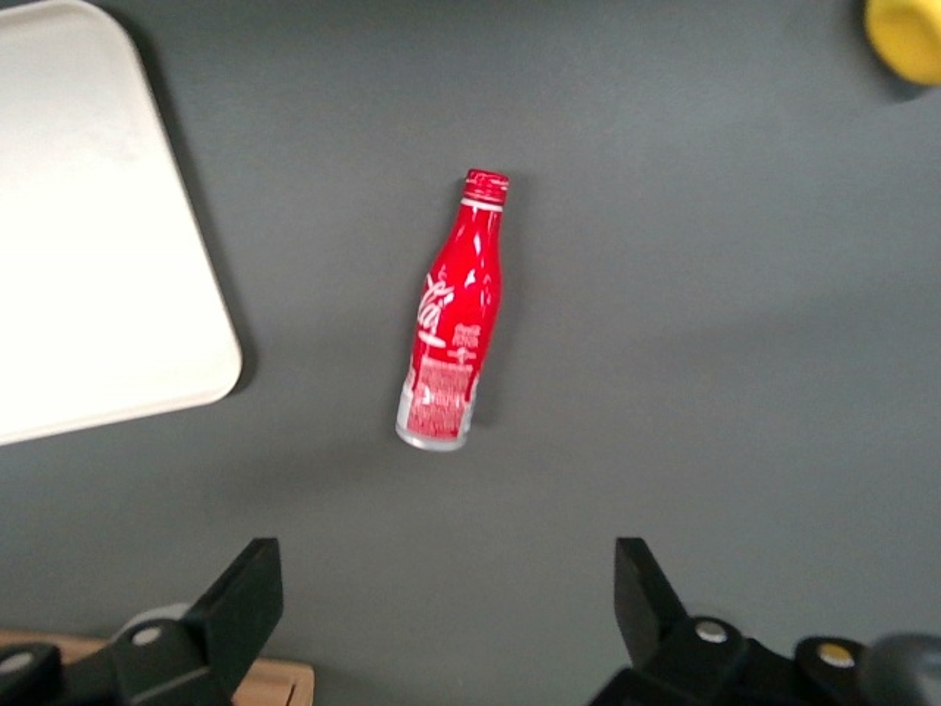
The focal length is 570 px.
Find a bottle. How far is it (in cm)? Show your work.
Location: (459, 305)
Endpoints: (425, 449), (490, 173)
Apparent size = sqrt((490 - 425)^2 + (449 - 173)^2) = 284 px
Actual size: about 18.7 cm
Depth = focal length * actual size / apparent size = 570 * 18.7 / 284 = 37.5 cm
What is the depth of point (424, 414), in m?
0.384
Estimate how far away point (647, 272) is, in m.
0.405
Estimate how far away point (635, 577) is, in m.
0.116
